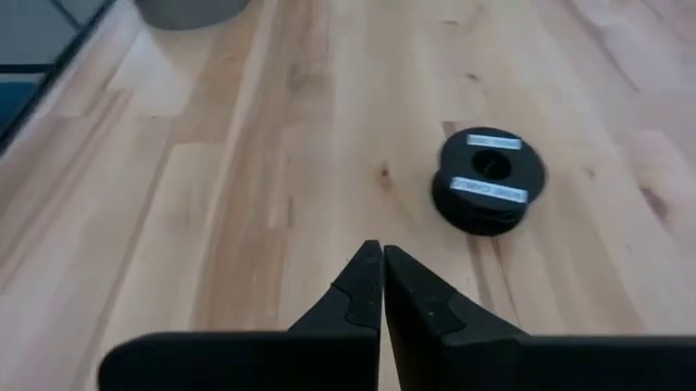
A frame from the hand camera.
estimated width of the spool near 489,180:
6.1 cm.
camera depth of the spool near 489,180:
21.3 cm.
